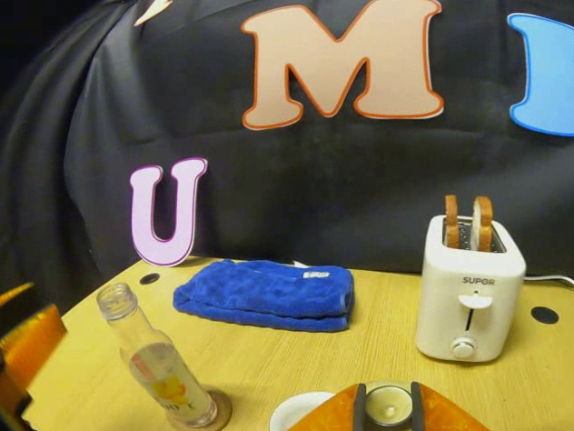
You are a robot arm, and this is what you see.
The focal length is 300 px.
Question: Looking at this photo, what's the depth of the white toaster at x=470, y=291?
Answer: The distance from the camera to the white toaster at x=470, y=291 is 260 mm.

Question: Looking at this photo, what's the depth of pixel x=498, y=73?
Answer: The distance from the camera to pixel x=498, y=73 is 371 mm.

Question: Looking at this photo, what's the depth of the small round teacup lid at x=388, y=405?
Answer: The distance from the camera to the small round teacup lid at x=388, y=405 is 102 mm.

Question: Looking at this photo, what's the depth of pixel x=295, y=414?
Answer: The distance from the camera to pixel x=295, y=414 is 223 mm.

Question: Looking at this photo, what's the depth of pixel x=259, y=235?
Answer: The distance from the camera to pixel x=259, y=235 is 708 mm.

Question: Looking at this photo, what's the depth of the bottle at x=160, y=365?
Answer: The distance from the camera to the bottle at x=160, y=365 is 228 mm.

